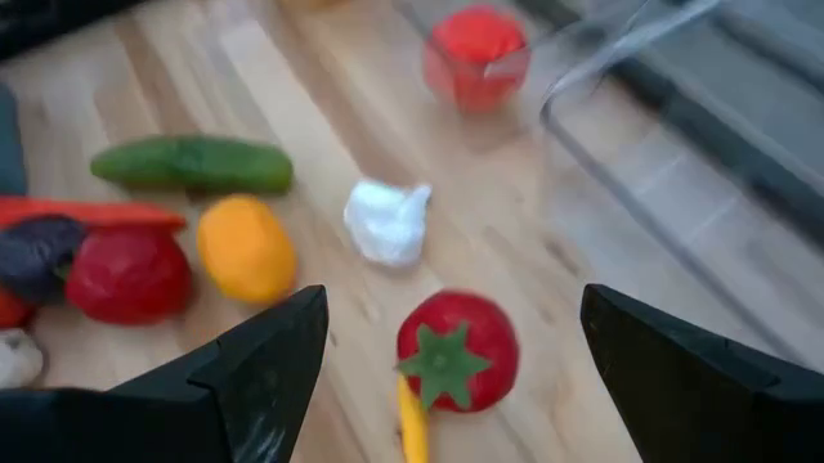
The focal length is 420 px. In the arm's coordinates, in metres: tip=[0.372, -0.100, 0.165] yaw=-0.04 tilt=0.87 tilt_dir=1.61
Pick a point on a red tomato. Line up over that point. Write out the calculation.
Red tomato: pixel (130, 275)
Spot straight below the gripper: (460, 381)
Error right in the image ≈ -0.196 m
Error up in the image ≈ 0.063 m
Image right, in the arm's axes = (cos(yaw), sin(yaw)) = (cos(-0.04), sin(-0.04)) = (0.999, -0.040)
Image up, in the arm's axes = (-sin(yaw), cos(yaw)) = (0.040, 0.999)
Move = error right * image right + error up * image up = -0.196 * (0.999, -0.040) + 0.063 * (0.040, 0.999) = (-0.193, 0.071) m
Goal = tip + move = (0.372, -0.100) + (-0.193, 0.071) = (0.179, -0.029) m
Length of the move = sqrt((-0.193)^2 + 0.071^2) = 0.206 m
Already lined up (within 0.02 m)? 0.206 >= 0.02, so no
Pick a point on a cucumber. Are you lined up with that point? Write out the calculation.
Cucumber: pixel (204, 162)
Spot straight below the gripper: (460, 381)
Error right in the image ≈ -0.185 m
Error up in the image ≈ 0.164 m
Image right, in the arm's axes = (cos(yaw), sin(yaw)) = (cos(-0.04), sin(-0.04)) = (0.999, -0.040)
Image up, in the arm's axes = (-sin(yaw), cos(yaw)) = (0.040, 0.999)
Move = error right * image right + error up * image up = -0.185 * (0.999, -0.040) + 0.164 * (0.040, 0.999) = (-0.178, 0.171) m
Goal = tip + move = (0.372, -0.100) + (-0.178, 0.171) = (0.194, 0.071) m
Length of the move = sqrt((-0.178)^2 + 0.171^2) = 0.247 m
Lined up (within 0.02 m)? 0.247 >= 0.02, so no
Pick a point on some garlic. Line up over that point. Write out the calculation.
Garlic: pixel (21, 355)
Spot straight below the gripper: (460, 381)
Error right in the image ≈ -0.280 m
Error up in the image ≈ 0.025 m
Image right, in the arm's axes = (cos(yaw), sin(yaw)) = (cos(-0.04), sin(-0.04)) = (0.999, -0.040)
Image up, in the arm's axes = (-sin(yaw), cos(yaw)) = (0.040, 0.999)
Move = error right * image right + error up * image up = -0.280 * (0.999, -0.040) + 0.025 * (0.040, 0.999) = (-0.279, 0.036) m
Goal = tip + move = (0.372, -0.100) + (-0.279, 0.036) = (0.093, -0.064) m
Length of the move = sqrt((-0.279)^2 + 0.036^2) = 0.281 m
Already lined up (within 0.02 m)? 0.281 >= 0.02, so no
